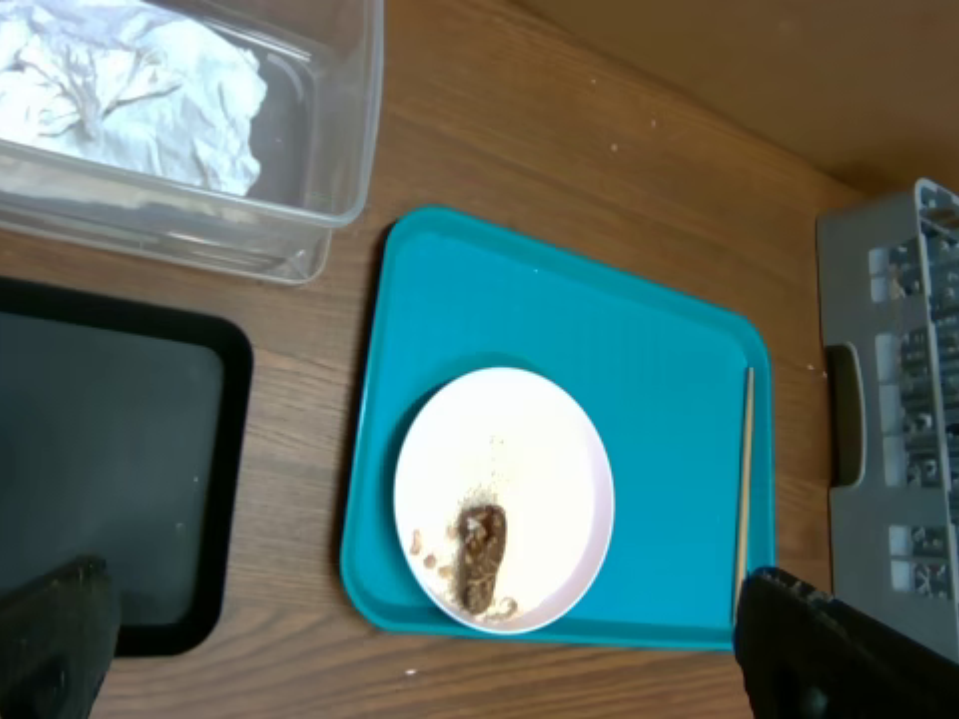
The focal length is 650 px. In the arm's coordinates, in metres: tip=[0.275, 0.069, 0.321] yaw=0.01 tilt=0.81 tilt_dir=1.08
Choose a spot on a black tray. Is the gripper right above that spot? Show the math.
Black tray: pixel (16, 410)
Going straight down, the gripper lands at: (177, 530)
Error right in the picture ≈ -0.090 m
Error up in the picture ≈ 0.064 m
Picture right, in the arm's axes = (cos(yaw), sin(yaw)) = (cos(0.01), sin(0.01)) = (1.000, 0.010)
Picture up, in the arm's axes = (-sin(yaw), cos(yaw)) = (-0.010, 1.000)
Move = error right × picture right + error up × picture up = -0.090 × (1.000, 0.010) + 0.064 × (-0.010, 1.000) = (-0.091, 0.063) m
New position = tip + move = (0.275, 0.069) + (-0.091, 0.063) = (0.184, 0.132) m
Distance to move = √((-0.091)² + 0.063²) = 0.111 m
Lined up (within 0.02 m)? 0.111 ≥ 0.02, so no
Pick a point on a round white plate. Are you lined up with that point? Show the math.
Round white plate: pixel (500, 448)
Going straight down, the gripper lands at: (177, 530)
Error right in the picture ≈ 0.219 m
Error up in the picture ≈ 0.059 m
Picture right, in the arm's axes = (cos(yaw), sin(yaw)) = (cos(0.01), sin(0.01)) = (1.000, 0.010)
Picture up, in the arm's axes = (-sin(yaw), cos(yaw)) = (-0.010, 1.000)
Move = error right × picture right + error up × picture up = 0.219 × (1.000, 0.010) + 0.059 × (-0.010, 1.000) = (0.218, 0.061) m
New position = tip + move = (0.275, 0.069) + (0.218, 0.061) = (0.493, 0.130) m
Distance to move = √(0.218² + 0.061²) = 0.226 m
Lined up (within 0.02 m)? 0.226 ≥ 0.02, so no
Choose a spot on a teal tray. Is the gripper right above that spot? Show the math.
Teal tray: pixel (496, 300)
Going straight down, the gripper lands at: (177, 530)
Error right in the picture ≈ 0.222 m
Error up in the picture ≈ 0.176 m
Picture right, in the arm's axes = (cos(yaw), sin(yaw)) = (cos(0.01), sin(0.01)) = (1.000, 0.010)
Picture up, in the arm's axes = (-sin(yaw), cos(yaw)) = (-0.010, 1.000)
Move = error right × picture right + error up × picture up = 0.222 × (1.000, 0.010) + 0.176 × (-0.010, 1.000) = (0.220, 0.178) m
New position = tip + move = (0.275, 0.069) + (0.220, 0.178) = (0.495, 0.247) m
Distance to move = √(0.220² + 0.178²) = 0.283 m
Lined up (within 0.02 m)? 0.283 ≥ 0.02, so no
